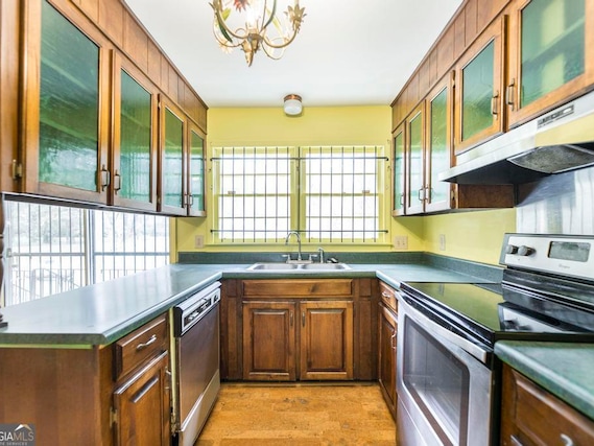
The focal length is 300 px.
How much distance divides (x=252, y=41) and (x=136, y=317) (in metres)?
1.15

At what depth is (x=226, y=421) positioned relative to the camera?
1852mm

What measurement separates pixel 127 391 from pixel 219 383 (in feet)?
3.89

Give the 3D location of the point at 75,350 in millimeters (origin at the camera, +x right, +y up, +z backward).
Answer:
(-700, -403, -968)

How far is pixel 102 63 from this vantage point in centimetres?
138

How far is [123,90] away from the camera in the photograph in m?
1.53

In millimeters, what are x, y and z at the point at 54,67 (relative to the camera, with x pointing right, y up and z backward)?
(-876, 564, -1109)

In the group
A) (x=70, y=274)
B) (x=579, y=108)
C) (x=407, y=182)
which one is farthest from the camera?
(x=70, y=274)

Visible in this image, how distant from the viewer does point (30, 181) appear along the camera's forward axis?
3.30 feet

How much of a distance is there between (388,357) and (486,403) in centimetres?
114

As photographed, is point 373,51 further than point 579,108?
Yes

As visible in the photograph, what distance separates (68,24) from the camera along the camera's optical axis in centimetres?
118

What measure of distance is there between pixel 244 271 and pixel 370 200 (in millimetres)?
1329

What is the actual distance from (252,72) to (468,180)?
62.6 inches

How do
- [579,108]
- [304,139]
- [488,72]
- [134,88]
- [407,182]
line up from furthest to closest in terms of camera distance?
1. [304,139]
2. [407,182]
3. [134,88]
4. [488,72]
5. [579,108]

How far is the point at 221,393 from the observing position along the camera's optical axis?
2.14 m

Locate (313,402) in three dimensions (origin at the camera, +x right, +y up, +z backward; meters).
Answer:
(0.12, -1.20, -2.02)

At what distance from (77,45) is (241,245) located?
72.2 inches

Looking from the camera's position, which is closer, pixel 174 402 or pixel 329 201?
pixel 174 402

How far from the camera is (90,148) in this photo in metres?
1.31

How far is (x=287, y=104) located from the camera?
2.54 m

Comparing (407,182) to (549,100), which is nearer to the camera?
(549,100)

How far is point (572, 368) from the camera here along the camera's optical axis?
64 cm
